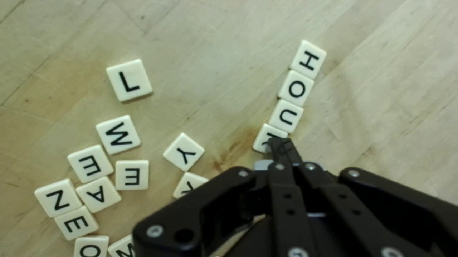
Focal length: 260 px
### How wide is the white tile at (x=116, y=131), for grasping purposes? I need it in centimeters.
1.9 cm.

